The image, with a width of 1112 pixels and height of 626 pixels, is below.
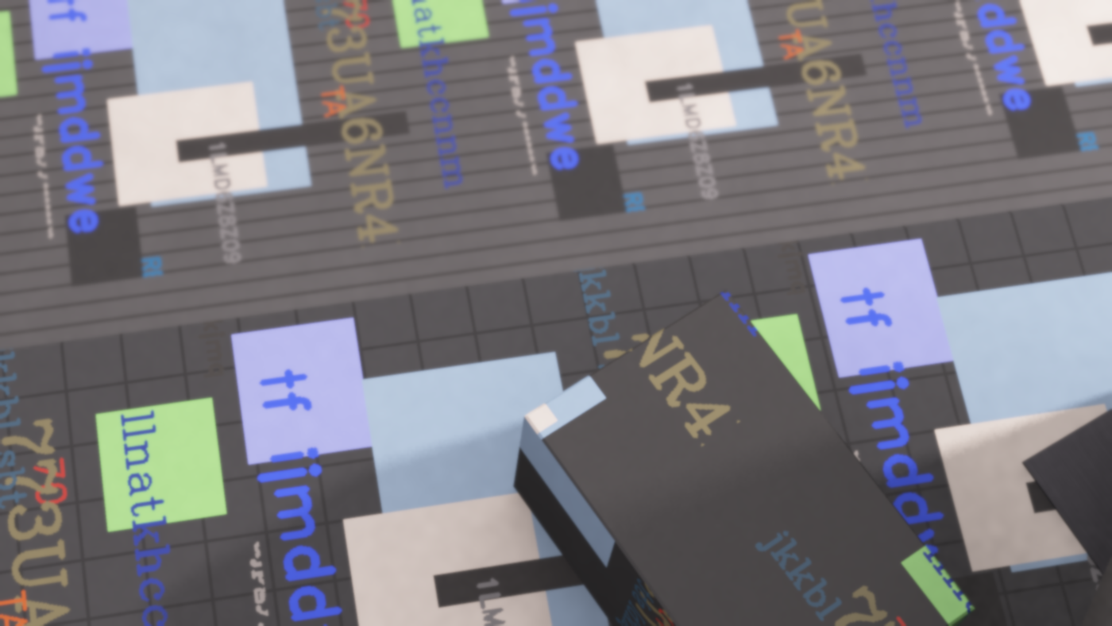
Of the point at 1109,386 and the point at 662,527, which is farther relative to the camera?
the point at 1109,386

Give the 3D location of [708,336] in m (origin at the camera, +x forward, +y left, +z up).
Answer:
(0.650, -0.048, -0.007)

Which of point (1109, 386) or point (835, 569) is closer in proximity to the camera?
point (835, 569)

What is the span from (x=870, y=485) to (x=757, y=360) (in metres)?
0.052

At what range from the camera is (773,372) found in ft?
2.121

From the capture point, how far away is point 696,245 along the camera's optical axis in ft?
4.862

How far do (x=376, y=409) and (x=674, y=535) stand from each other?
0.131 m

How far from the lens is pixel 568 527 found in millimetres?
661

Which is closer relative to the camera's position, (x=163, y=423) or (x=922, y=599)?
(x=922, y=599)

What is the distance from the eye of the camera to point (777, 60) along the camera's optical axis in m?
1.547

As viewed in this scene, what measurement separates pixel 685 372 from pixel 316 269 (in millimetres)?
837

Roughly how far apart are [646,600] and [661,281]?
14.3cm

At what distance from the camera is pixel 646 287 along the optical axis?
73.0cm

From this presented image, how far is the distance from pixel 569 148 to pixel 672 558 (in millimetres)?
906

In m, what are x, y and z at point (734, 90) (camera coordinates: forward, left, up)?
(1.535, -0.131, 0.164)

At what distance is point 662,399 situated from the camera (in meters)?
0.640

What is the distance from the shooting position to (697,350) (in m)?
0.648

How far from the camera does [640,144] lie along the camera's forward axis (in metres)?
1.511

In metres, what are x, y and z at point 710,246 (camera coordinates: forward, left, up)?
(1.482, -0.110, 0.047)

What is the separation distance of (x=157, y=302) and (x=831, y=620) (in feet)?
2.948

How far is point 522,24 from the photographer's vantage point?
154.4cm
